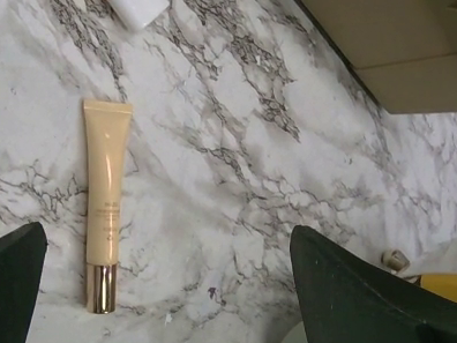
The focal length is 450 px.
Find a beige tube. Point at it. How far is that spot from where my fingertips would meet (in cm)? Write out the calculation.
Where the fingertips would meet: at (166, 236), depth ≈ 14.9 cm
Beige tube: at (107, 118), depth ≈ 27.1 cm
Ahead = object depth − fingertip depth = 27.1 − 14.9 = 12.2 cm
Right of the fingertips ≈ -4.1 cm
Down from the fingertips ≈ -5.5 cm
Straight-line distance = √(ahead² + right² + down²) = √(12.2² + (-4.1)² + (-5.5)²) = 14.0 cm
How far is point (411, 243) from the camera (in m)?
0.63
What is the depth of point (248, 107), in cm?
37.9
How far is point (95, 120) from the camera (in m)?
0.27
